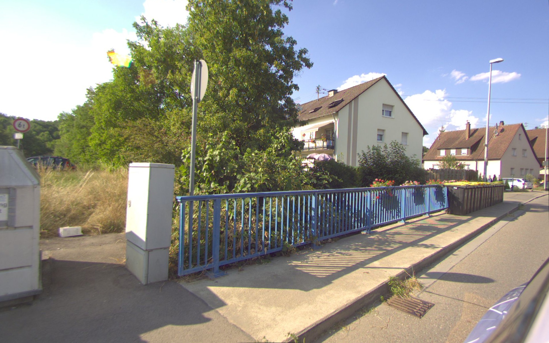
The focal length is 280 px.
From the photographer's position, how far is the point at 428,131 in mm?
32575

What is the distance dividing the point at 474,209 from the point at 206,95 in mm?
11239

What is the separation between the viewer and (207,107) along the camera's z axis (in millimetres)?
12272

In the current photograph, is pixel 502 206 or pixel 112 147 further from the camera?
pixel 112 147

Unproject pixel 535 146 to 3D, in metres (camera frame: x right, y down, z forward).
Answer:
(41.06, -3.28, 44.02)

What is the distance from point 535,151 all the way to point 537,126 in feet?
96.5

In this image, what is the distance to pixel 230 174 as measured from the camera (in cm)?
596

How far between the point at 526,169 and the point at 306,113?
121 ft

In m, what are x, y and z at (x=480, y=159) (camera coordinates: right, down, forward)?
(32.90, -1.35, 44.54)

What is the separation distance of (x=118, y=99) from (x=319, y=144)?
705 inches

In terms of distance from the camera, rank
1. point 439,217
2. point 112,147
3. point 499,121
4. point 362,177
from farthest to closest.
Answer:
point 499,121 > point 362,177 > point 112,147 > point 439,217

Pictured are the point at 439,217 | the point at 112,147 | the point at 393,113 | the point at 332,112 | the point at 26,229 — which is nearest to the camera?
the point at 26,229

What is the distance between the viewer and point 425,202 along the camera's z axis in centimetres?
894

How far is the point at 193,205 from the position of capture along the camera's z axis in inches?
184

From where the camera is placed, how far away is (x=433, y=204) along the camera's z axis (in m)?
9.50

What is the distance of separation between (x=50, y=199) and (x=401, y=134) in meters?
31.3

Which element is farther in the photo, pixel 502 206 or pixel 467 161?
pixel 467 161

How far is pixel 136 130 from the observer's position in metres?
10.4

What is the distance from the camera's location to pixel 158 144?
9.44m

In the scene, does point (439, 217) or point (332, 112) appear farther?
point (332, 112)

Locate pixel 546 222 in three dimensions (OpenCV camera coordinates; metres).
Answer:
(8.96, 1.71, 9.23)

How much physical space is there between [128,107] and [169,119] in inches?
288

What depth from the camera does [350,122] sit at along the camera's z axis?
2768cm
